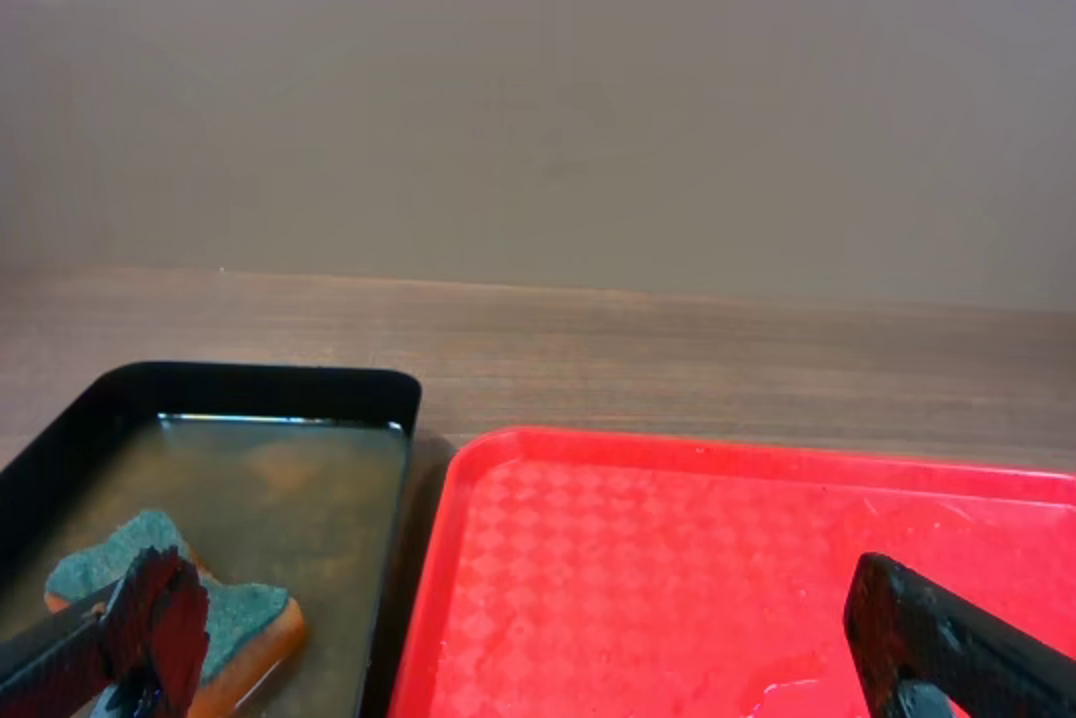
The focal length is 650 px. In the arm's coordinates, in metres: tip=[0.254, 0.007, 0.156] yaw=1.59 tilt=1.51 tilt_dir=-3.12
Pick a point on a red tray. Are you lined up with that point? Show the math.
Red tray: at (641, 559)
Where the gripper would land if lowered vertically: below the image
Gap right in the image ≈ 0.068 m
Gap up in the image ≈ 0.166 m
Image right, in the arm's axes = (cos(yaw), sin(yaw)) = (cos(1.59), sin(1.59)) = (-0.019, 1.000)
Image up, in the arm's axes = (-sin(yaw), cos(yaw)) = (-1.000, -0.019)
Move = gap right × image right + gap up × image up = 0.068 × (-0.019, 1.000) + 0.166 × (-1.000, -0.019) = (-0.167, 0.065) m
New position = tip + move = (0.254, 0.007) + (-0.167, 0.065) = (0.087, 0.072) m
Length of the move = √((-0.167)² + 0.065²) = 0.179 m
Lined up (within 0.02 m)? 0.179 ≥ 0.02, so no
